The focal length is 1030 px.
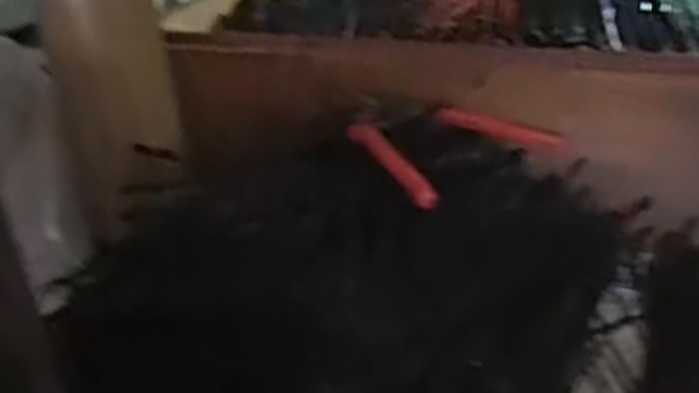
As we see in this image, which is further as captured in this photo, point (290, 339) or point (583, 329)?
point (583, 329)

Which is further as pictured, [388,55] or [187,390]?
[388,55]

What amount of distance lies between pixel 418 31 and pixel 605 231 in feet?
0.97

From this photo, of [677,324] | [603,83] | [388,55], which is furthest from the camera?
[388,55]

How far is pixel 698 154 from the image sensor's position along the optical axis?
55.5 cm

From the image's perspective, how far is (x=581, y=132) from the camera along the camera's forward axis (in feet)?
1.90

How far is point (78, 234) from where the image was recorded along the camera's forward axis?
555mm

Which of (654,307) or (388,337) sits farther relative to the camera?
(654,307)

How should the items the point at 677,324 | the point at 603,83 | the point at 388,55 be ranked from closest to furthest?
the point at 677,324 → the point at 603,83 → the point at 388,55

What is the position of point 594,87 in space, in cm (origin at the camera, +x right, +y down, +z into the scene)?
(13.5, -6.0, 56.2)

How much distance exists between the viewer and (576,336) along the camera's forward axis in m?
0.51

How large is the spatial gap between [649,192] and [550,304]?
4.09 inches

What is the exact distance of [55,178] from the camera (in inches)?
21.77

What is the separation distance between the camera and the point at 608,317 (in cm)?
53.0

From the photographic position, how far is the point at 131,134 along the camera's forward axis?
56.3cm

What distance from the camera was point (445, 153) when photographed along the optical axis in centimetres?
60.7

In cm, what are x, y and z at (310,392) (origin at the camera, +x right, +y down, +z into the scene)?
(-1.6, 8.1, 43.3)

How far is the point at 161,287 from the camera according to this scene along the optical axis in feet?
1.54

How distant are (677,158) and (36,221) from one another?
0.35 metres

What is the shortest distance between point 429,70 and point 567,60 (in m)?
0.09

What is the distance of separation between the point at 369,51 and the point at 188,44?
5.10 inches

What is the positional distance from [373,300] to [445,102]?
0.17m

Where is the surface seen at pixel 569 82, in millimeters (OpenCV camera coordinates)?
(123, -64, 569)
